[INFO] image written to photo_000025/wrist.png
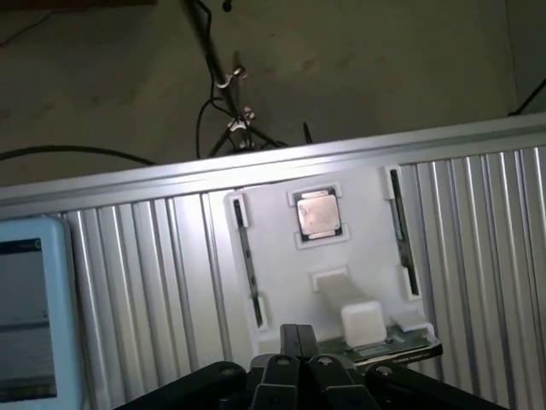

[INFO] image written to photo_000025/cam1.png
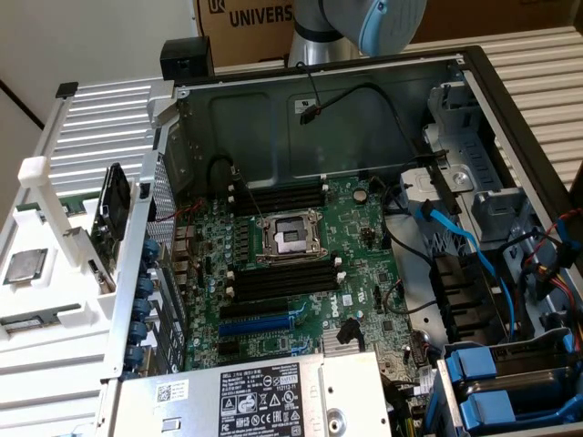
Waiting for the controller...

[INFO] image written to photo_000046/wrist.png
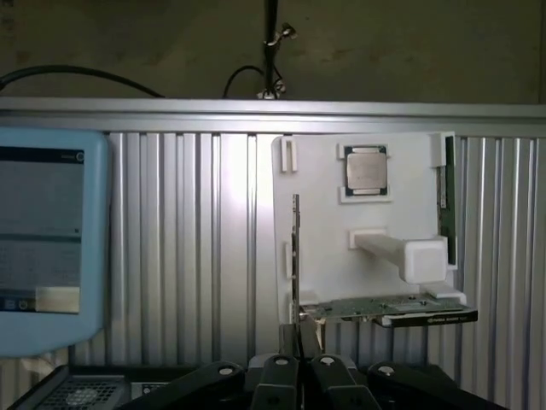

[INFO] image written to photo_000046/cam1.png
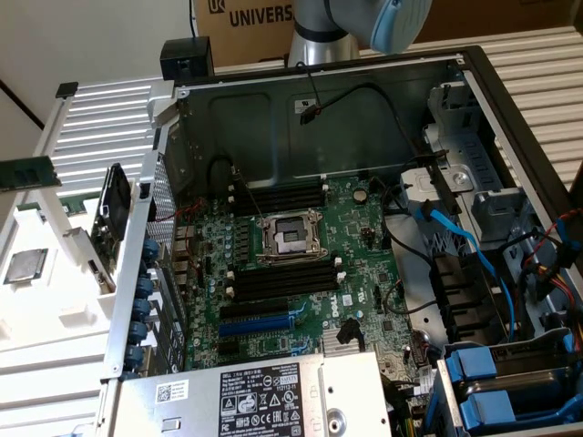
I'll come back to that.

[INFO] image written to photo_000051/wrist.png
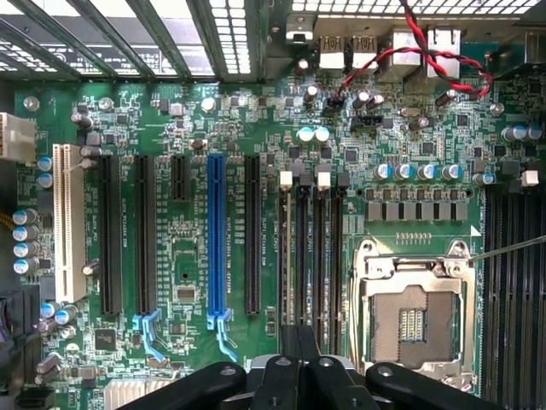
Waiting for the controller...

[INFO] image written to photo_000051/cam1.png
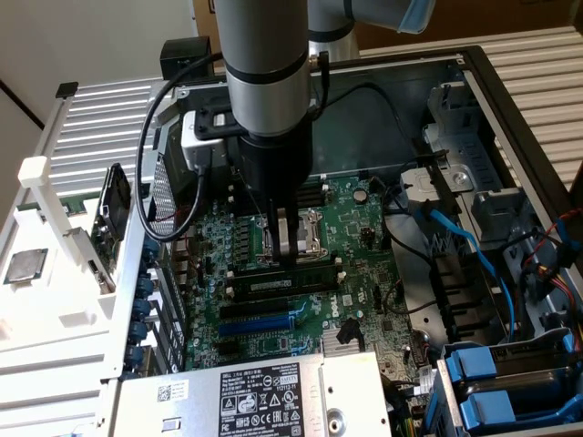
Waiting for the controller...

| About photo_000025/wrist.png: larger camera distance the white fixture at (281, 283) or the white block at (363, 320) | white fixture |
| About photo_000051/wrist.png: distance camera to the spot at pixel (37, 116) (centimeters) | 19.1 |
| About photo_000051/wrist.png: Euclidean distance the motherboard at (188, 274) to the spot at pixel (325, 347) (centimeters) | 9.2 |
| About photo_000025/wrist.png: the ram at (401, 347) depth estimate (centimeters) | 31.0 |
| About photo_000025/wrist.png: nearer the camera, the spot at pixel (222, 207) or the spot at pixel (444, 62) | spot at pixel (222, 207) |
